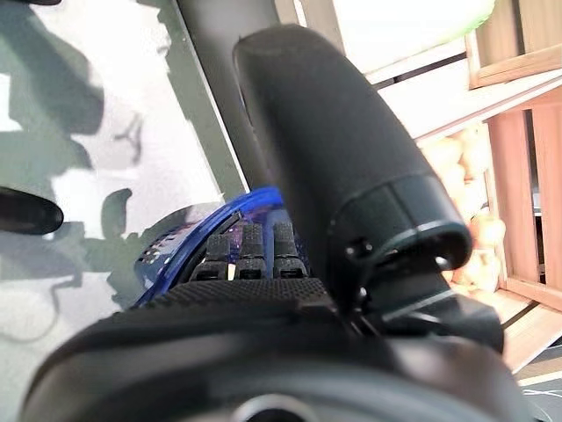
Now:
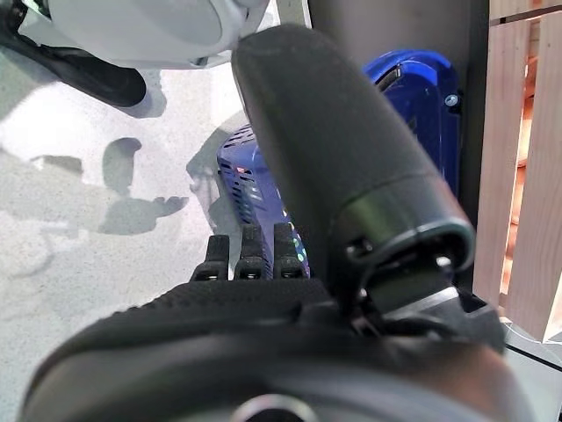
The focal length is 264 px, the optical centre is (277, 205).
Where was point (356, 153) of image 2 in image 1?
on the gripper
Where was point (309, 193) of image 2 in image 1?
on the gripper
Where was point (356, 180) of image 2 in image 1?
on the gripper
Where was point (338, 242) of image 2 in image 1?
on the gripper
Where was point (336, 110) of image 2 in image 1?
on the gripper
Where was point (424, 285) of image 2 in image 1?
on the gripper
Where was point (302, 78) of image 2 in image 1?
on the gripper
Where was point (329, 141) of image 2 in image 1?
on the gripper
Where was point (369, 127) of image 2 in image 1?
on the gripper
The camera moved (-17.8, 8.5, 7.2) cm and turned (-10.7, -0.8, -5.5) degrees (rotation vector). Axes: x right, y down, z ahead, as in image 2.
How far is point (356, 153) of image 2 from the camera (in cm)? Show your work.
Same point in image 1: it moves with the camera, so can't triangulate
Depth by eye ≈ 5.9 cm
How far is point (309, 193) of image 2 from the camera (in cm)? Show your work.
Same point in image 1: it moves with the camera, so can't triangulate
Depth by eye ≈ 6.2 cm
